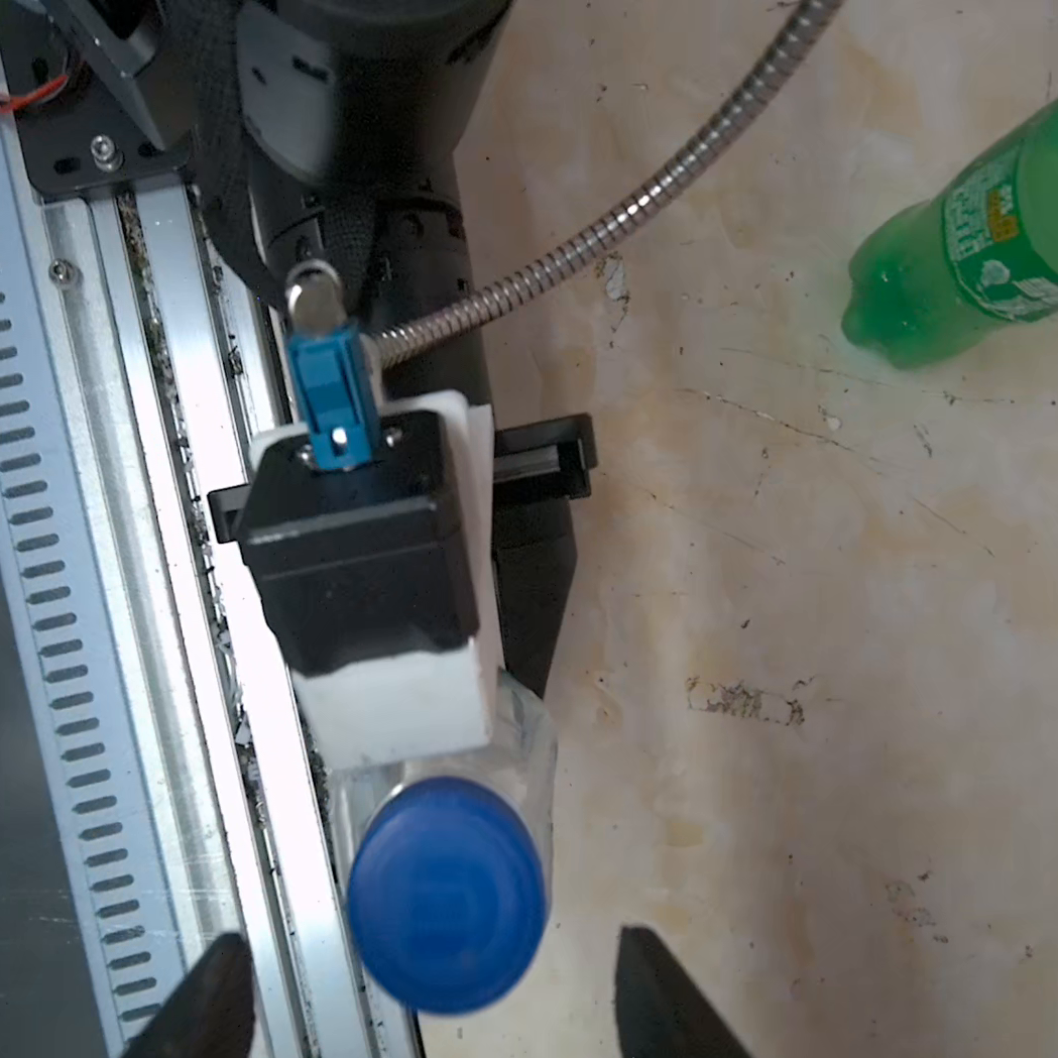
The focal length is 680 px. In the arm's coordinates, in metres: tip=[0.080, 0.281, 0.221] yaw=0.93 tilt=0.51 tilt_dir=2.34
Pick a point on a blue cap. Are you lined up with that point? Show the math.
Blue cap: at (446, 901)
Going straight down, the gripper lands at: (436, 957)
Gap right in the image ≈ 0.002 m
Gap up in the image ≈ 0.008 m
Image right, in the arm's axes = (cos(yaw), sin(yaw)) = (cos(0.93), sin(0.93)) = (0.598, 0.802)
Image up, in the arm's axes = (-sin(yaw), cos(yaw)) = (-0.802, 0.598)
Move = gap right × image right + gap up × image up = 0.002 × (0.598, 0.802) + 0.008 × (-0.802, 0.598) = (-0.005, 0.006) m
New position = tip + move = (0.080, 0.281) + (-0.005, 0.006) = (0.075, 0.287) m
Distance to move = √((-0.005)² + 0.006²) = 0.008 m
Lined up (within 0.02 m)? 0.008 < 0.02, so yes
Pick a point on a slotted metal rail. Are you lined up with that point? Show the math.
Slotted metal rail: at (47, 628)
Going straight down, the gripper lands at: (436, 957)
Gap right in the image ≈ -0.152 m
Gap up in the image ≈ 0.043 m
Image right, in the arm's axes = (cos(yaw), sin(yaw)) = (cos(0.93), sin(0.93)) = (0.598, 0.802)
Image up, in the arm's axes = (-sin(yaw), cos(yaw)) = (-0.802, 0.598)
Move = gap right × image right + gap up × image up = -0.152 × (0.598, 0.802) + 0.043 × (-0.802, 0.598) = (-0.125, -0.096) m
New position = tip + move = (0.080, 0.281) + (-0.125, -0.096) = (-0.045, 0.185) m
Distance to move = √((-0.125)² + (-0.096)²) = 0.158 m
Lined up (within 0.02 m)? 0.158 ≥ 0.02, so no
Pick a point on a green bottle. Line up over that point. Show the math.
Green bottle: at (1033, 220)
Going straight down, the gripper lands at: (436, 957)
Gap right in the image ≈ 0.199 m
Gap up in the image ≈ 0.170 m
Image right, in the arm's axes = (cos(yaw), sin(yaw)) = (cos(0.93), sin(0.93)) = (0.598, 0.802)
Image up, in the arm's axes = (-sin(yaw), cos(yaw)) = (-0.802, 0.598)
Move = gap right × image right + gap up × image up = 0.199 × (0.598, 0.802) + 0.170 × (-0.802, 0.598) = (-0.017, 0.261) m
New position = tip + move = (0.080, 0.281) + (-0.017, 0.261) = (0.063, 0.542) m
Distance to move = √((-0.017)² + 0.261²) = 0.262 m
Lined up before the move (within 0.02 m)? 0.262 ≥ 0.02, so no
